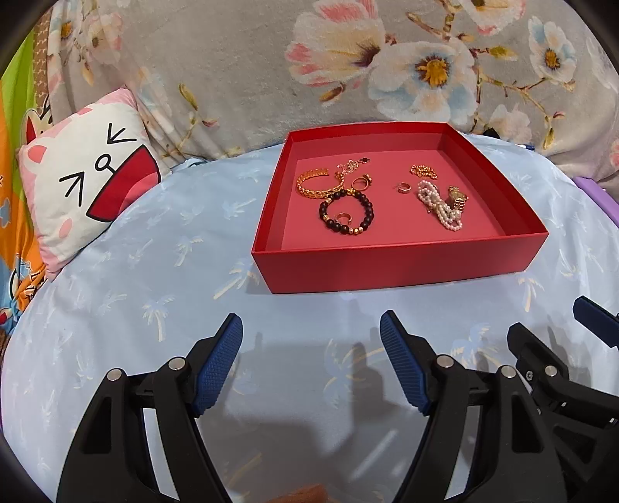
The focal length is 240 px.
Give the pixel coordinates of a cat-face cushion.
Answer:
[84, 181]

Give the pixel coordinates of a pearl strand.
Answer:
(439,205)

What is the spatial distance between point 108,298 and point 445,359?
0.320 meters

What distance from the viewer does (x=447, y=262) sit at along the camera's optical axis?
0.150 metres

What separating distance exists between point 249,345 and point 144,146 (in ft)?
1.588

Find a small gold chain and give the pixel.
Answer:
[423, 170]

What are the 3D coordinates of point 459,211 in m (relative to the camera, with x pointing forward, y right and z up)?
(0.207, 0.153, 0.041)

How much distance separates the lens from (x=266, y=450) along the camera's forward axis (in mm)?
97

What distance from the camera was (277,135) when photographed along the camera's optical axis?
45.1 cm

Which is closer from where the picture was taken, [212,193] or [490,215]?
[490,215]

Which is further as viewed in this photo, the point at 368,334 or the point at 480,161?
the point at 480,161

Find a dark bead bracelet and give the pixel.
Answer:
[346,213]

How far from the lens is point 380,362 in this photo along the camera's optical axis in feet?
0.434

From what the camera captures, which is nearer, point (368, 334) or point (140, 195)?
point (368, 334)

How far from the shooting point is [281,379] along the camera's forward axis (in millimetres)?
132

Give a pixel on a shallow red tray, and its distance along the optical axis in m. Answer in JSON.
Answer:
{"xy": [402, 267], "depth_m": 0.155}

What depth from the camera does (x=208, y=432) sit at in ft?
0.343

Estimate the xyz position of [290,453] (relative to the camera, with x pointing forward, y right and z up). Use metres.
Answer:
(0.095, -0.011, -0.111)

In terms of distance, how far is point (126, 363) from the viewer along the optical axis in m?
0.141

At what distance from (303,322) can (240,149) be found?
441 mm

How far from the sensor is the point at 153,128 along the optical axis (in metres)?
0.437

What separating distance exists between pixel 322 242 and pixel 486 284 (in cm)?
15.4

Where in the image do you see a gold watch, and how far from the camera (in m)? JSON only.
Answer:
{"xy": [458, 197], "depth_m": 0.213}
